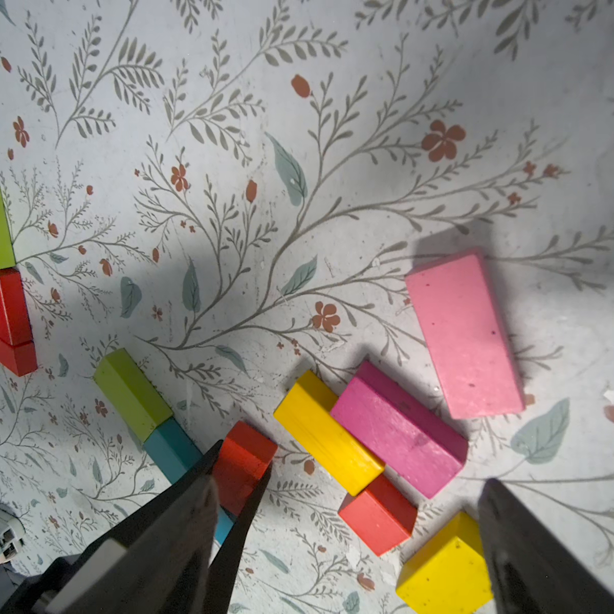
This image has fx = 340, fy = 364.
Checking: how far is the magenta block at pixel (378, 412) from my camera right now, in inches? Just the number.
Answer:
6.3
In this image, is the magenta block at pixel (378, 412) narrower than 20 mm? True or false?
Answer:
False.
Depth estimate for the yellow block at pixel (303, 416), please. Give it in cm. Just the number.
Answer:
17.9
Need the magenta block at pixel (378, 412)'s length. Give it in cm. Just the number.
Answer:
6.0
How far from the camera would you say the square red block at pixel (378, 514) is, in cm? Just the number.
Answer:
17.7
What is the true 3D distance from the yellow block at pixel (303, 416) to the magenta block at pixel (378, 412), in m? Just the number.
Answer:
0.043
